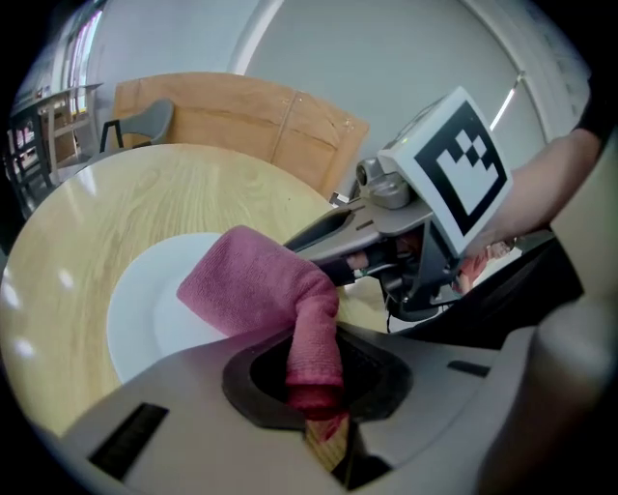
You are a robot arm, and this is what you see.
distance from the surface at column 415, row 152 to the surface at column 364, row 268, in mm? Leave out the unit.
85
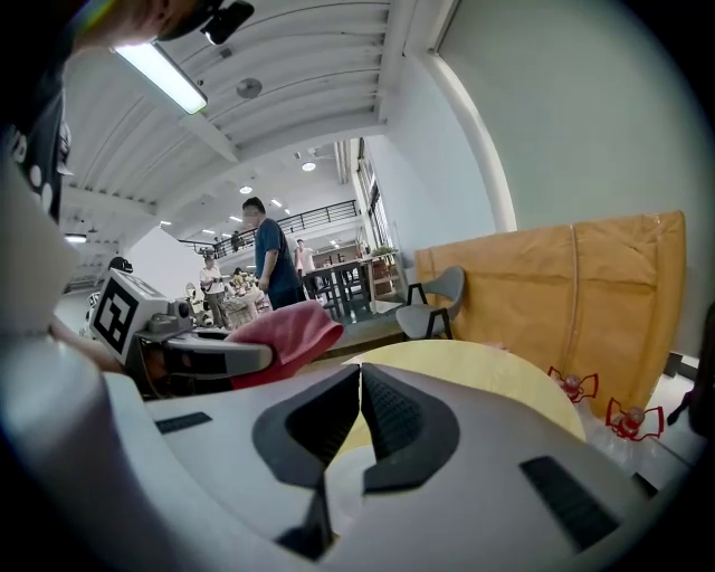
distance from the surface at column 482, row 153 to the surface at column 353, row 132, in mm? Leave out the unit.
1732
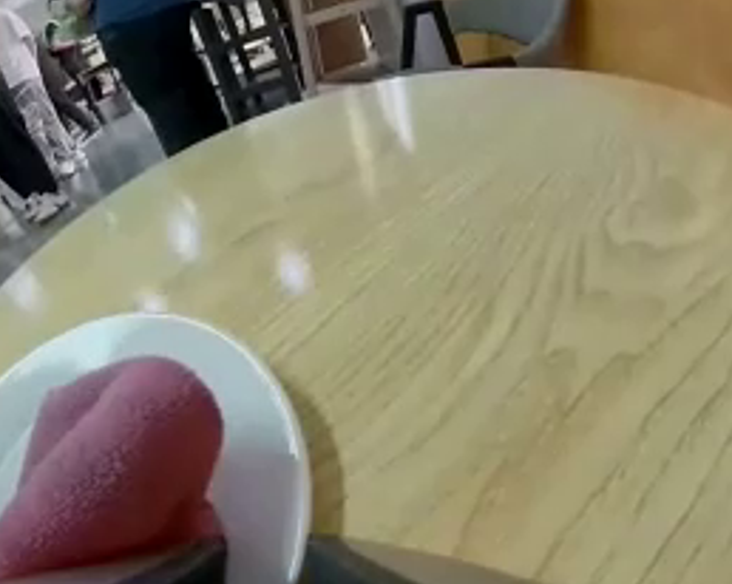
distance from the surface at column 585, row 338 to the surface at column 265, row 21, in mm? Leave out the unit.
2315
